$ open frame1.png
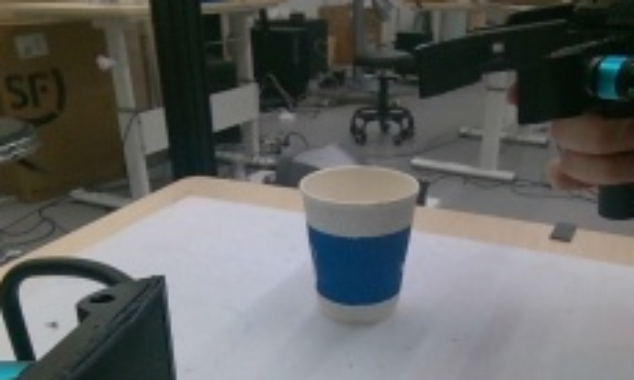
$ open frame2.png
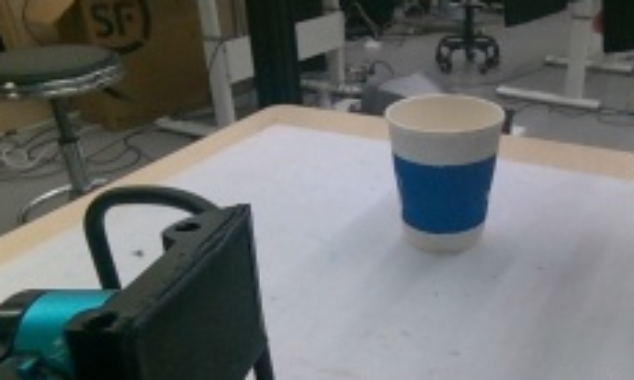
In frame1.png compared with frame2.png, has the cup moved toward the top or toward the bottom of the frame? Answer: toward the bottom
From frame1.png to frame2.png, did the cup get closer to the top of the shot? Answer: yes
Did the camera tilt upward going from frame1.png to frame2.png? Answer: no
